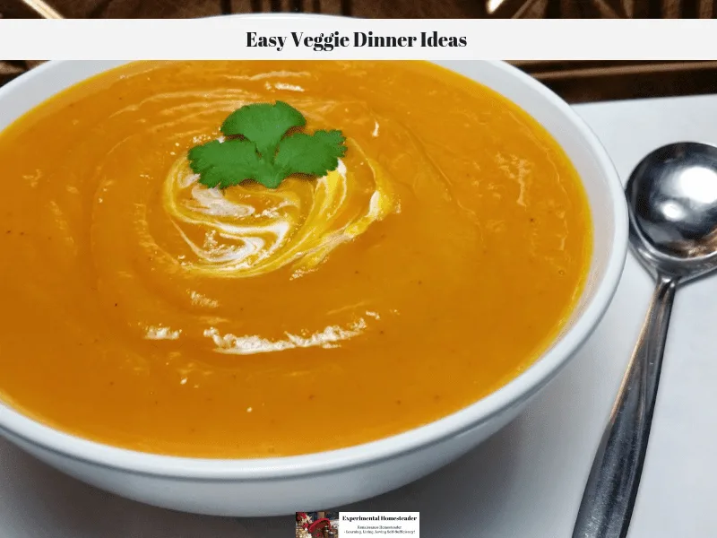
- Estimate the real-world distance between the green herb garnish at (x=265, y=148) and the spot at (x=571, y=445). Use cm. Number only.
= 10.2
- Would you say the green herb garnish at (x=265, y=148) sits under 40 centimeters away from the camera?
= Yes
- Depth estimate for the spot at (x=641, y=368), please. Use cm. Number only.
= 29.1
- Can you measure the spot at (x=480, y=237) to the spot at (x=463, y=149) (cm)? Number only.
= 3.4
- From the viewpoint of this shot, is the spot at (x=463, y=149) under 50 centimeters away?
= Yes
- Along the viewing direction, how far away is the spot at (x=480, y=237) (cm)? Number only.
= 27.9
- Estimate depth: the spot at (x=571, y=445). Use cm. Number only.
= 27.6
